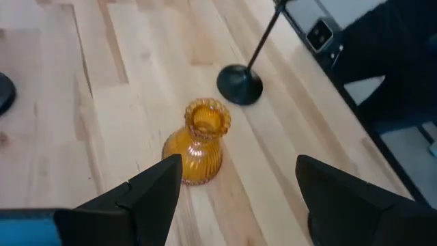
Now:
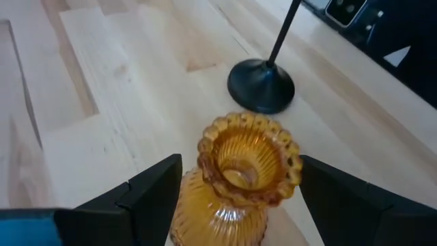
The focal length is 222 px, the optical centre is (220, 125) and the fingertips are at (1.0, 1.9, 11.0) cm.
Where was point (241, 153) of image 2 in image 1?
[207, 119]
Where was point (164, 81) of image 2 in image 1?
[174, 69]
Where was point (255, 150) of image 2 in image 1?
[214, 119]
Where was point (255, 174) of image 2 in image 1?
[212, 128]
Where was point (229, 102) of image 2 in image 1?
[216, 91]
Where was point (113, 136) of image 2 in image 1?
[136, 99]
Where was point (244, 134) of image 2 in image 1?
[208, 109]
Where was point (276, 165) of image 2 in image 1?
[221, 124]
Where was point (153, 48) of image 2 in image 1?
[169, 43]
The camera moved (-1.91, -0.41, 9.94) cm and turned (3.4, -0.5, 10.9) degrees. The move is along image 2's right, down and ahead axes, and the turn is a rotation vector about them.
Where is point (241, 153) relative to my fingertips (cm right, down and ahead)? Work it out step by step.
In image 1: (207, 119)
Lens distortion: small
Without the rotation = (207, 119) rotated by (-3.4, 0.5, -10.9) degrees = (209, 134)
Disparity in x = 209 - 241 = -32 px
Pixels from centre = 209 - 220 = -11 px
Depth = (focal length · move right - pixels from centre · move ahead) / disparity = (222 · (-1.91) - (-11) · 9.94) / (-32) = (-424.02 - (-109.34)) / (-32) = -314.68 / (-32) = 9.8 cm
Right of the camera = (x - centre x) · depth / focal length = (241 - 220) · 9.8 / 222 = 0.9 cm
Down from the camera = (y - centre y) · depth / focal length = (153 - 125) · 9.8 / 222 = 1.2 cm
From the fingertips = (right, down, depth) - fingertips = (0.9, 1.2, 9.8) - (1.0, 1.9, 11.0) = (-0.1, -0.7, -1.2) cm
Between the fingers? maybe
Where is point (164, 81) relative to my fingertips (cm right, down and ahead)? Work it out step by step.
In image 1: (174, 69)
Lens distortion: small
Without the rotation = (174, 69) rotated by (-3.4, 0.5, -10.9) degrees = (168, 92)
Disparity in y = 92 - 81 = 11 px
Pixels from centre = 92 - 125 = -33 px
Depth = (focal length · move down - pixels from centre · move ahead) / disparity = (222 · (-0.41) - (-33) · 9.94) / 11 = (-91.02 - (-328.02)) / 11 = 237 / 11 = 21.5 cm
Right of the camera = (x - centre x) · depth / focal length = (164 - 220) · 21.5 / 222 = -5.4 cm
Down from the camera = (y - centre y) · depth / focal length = (81 - 125) · 21.5 / 222 = -4.3 cm
From the fingertips = (right, down, depth) - fingertips = (-5.4, -4.3, 21.5) - (1.0, 1.9, 11.0) = (-6.4, -6.2, 10.5) cm
Between the fingers? no
